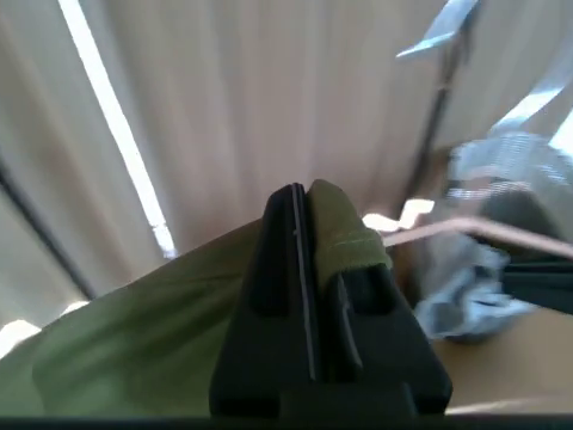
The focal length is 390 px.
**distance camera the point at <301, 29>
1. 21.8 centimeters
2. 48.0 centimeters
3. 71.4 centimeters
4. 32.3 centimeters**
3. 71.4 centimeters

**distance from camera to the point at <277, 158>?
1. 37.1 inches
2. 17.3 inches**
1. 37.1 inches

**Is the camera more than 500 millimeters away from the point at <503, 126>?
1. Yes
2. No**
1. Yes

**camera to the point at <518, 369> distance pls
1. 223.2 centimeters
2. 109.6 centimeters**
2. 109.6 centimeters

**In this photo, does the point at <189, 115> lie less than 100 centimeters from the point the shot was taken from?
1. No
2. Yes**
2. Yes

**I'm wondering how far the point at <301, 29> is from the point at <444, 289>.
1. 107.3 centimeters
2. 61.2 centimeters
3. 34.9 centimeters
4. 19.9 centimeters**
2. 61.2 centimeters

